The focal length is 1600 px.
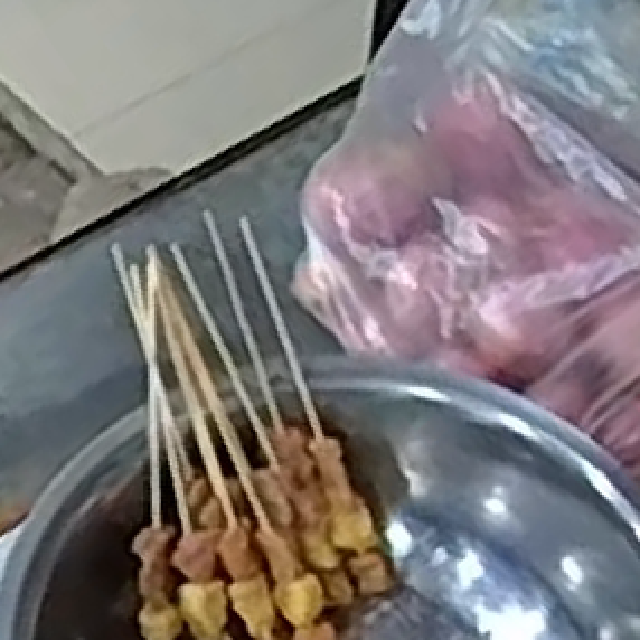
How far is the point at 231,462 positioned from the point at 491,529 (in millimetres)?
132

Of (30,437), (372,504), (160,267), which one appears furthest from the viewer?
(30,437)

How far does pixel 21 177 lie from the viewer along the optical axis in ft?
7.39

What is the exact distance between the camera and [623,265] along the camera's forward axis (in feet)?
2.49

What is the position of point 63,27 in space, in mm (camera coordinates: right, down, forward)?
(-376, -426, 2373)

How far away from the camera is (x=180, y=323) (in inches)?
28.88

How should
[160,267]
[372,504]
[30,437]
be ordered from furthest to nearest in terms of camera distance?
[30,437] → [372,504] → [160,267]

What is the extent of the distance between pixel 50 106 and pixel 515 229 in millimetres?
1570

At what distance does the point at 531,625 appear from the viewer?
2.535 ft

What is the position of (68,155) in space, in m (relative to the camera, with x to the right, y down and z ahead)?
(-0.353, -0.230, 2.260)

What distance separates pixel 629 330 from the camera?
0.83 meters

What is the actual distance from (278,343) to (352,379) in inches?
1.74

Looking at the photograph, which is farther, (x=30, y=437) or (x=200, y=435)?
(x=30, y=437)

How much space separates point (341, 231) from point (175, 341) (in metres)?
0.18

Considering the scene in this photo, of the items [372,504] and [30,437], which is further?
[30,437]

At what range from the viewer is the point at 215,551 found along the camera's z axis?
0.75 m

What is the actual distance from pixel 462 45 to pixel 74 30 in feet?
5.41

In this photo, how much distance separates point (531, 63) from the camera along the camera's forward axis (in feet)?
2.89

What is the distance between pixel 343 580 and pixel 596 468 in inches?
5.43

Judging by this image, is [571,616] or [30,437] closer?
[571,616]

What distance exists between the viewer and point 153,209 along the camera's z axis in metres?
0.99

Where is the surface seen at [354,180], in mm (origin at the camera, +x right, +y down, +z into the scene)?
(19, -76, 878)

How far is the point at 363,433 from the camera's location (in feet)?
2.61
